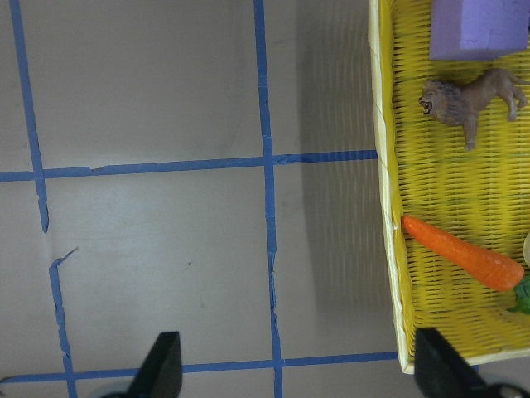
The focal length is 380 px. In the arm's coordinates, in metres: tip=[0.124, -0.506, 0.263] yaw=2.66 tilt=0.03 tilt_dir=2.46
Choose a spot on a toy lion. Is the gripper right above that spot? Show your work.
Toy lion: pixel (453, 104)
Where the gripper would land: (272, 227)
Gap right in the picture ~ 0.174 m
Gap up in the picture ~ 0.121 m
Picture right, in the arm's axes = (cos(yaw), sin(yaw)) = (cos(2.66), sin(2.66)) = (-0.886, 0.463)
Picture up, in the arm's axes = (-sin(yaw), cos(yaw)) = (-0.463, -0.886)
Move = gap right * picture right + gap up * picture up = 0.174 * (-0.886, 0.463) + 0.121 * (-0.463, -0.886) = (-0.210, -0.027) m
Target = tip + move = (0.124, -0.506) + (-0.210, -0.027) = (-0.086, -0.533) m
Distance to move = sqrt((-0.210)**2 + (-0.027)**2) = 0.212 m
Lined up (within 0.02 m)? 0.212 >= 0.02, so no
